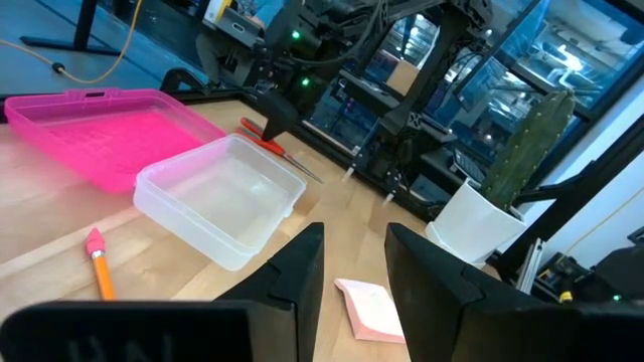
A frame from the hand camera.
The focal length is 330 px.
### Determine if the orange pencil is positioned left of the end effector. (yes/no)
Yes.

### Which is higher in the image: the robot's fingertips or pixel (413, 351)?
The robot's fingertips.

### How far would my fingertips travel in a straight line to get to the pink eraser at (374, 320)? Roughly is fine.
278 mm.

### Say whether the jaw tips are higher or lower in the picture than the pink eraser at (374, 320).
Higher.

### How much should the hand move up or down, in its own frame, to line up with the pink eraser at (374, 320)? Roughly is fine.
Down: 204 mm.

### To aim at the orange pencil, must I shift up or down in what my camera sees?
Down.

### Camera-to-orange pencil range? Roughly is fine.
261 mm.

